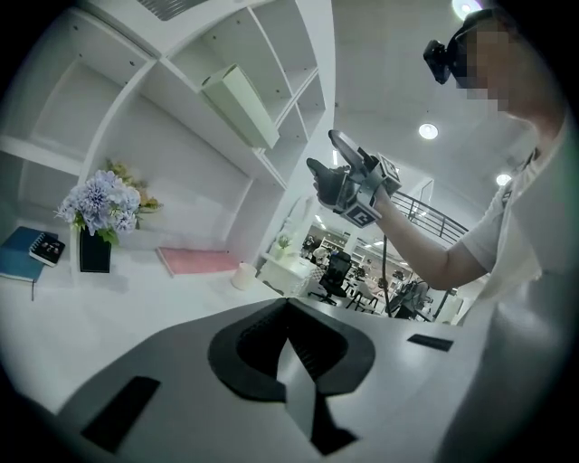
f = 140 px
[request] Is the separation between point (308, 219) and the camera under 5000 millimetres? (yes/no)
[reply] Yes
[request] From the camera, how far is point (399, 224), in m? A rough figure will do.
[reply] Approximately 0.24 metres.
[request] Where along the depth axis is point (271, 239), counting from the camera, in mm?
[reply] Approximately 1337 millimetres.
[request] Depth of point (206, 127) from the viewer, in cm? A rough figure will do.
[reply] 34 centimetres, roughly.
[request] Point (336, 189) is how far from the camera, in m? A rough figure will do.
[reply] Point (336, 189) sits about 0.27 metres away.
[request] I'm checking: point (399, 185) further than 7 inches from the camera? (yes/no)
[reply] Yes
